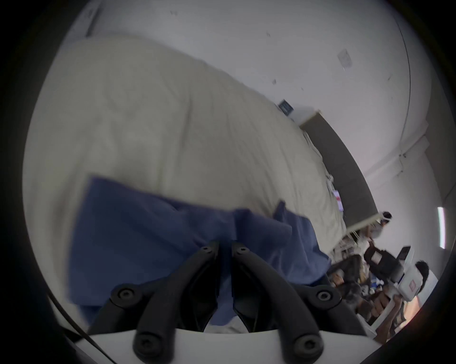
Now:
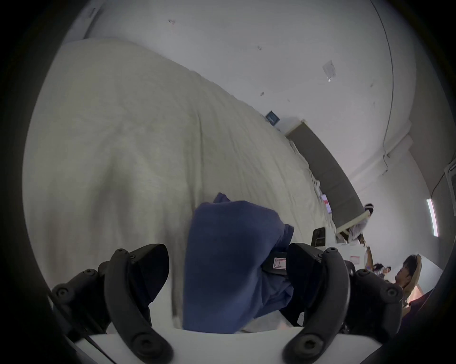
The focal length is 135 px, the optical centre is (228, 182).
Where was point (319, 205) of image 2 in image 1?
[330, 202]
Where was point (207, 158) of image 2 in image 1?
[190, 143]
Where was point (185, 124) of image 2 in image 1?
[172, 108]
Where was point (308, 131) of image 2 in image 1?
[323, 122]
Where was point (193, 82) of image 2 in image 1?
[195, 68]
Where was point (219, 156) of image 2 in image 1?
[206, 141]
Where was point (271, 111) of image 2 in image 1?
[284, 101]
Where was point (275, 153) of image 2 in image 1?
[283, 142]
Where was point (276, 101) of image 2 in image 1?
[289, 89]
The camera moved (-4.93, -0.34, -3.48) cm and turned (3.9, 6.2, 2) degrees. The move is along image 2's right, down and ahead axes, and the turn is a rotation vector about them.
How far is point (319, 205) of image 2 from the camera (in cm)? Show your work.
In image 1: (330, 202)
Lens distortion: too large to triangulate
Depth by eye ≈ 77.7 cm
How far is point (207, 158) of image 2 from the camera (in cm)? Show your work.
In image 1: (190, 143)
Lens distortion: small
Without the rotation = (190, 143) rotated by (-3.9, -6.2, -2) degrees = (173, 153)
Parallax in x = 173 - 207 = -34 px
Pixels from centre = 173 - 228 = -55 px
Depth = (focal length × move right - pixels from centre × move ahead) / parallax = (135 × (-4.93) - (-55) × (-3.48)) / (-34) = (-665.55 - 191.4) / (-34) = -856.95 / (-34) = 25.2 cm
